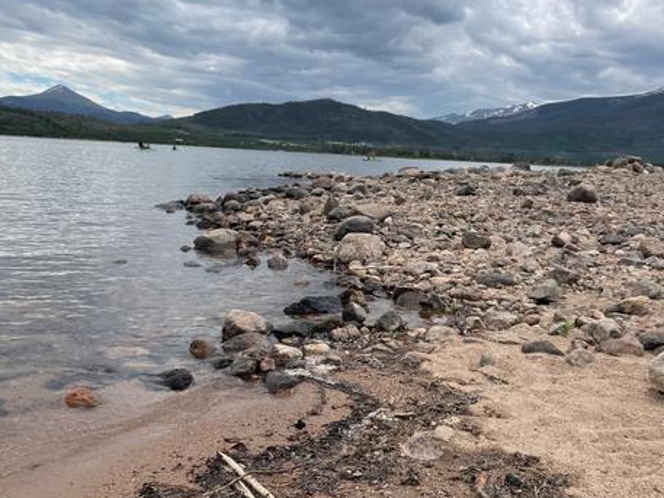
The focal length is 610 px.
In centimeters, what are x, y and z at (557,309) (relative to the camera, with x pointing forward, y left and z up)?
(1378, -497, -134)

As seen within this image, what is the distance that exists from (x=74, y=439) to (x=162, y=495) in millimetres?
2246

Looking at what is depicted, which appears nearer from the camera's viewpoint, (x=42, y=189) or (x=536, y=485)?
(x=536, y=485)

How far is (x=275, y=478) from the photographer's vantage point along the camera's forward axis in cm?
654

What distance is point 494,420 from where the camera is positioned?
8.05 metres

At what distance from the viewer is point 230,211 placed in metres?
32.5

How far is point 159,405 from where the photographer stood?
9043 mm

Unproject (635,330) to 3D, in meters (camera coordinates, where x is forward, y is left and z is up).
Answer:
(11.87, -5.75, -1.53)

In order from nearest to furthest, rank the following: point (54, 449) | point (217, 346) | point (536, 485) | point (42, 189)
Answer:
point (536, 485) → point (54, 449) → point (217, 346) → point (42, 189)

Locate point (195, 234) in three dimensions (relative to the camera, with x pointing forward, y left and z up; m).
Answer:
(26.09, 5.86, 0.63)

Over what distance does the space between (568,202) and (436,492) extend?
2437cm

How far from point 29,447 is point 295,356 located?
4.66m

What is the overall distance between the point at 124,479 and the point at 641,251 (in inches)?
670

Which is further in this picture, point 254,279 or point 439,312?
point 254,279

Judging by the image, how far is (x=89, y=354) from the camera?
35.9 feet

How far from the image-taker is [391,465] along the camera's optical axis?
6.80 m

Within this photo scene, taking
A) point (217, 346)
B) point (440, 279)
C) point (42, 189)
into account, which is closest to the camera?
point (217, 346)

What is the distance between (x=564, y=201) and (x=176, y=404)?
77.6ft

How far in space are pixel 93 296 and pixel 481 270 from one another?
33.8 feet

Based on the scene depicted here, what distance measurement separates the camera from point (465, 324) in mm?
13197

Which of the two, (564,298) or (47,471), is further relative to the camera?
(564,298)

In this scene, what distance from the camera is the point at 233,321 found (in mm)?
12217

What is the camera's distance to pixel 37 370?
10026mm
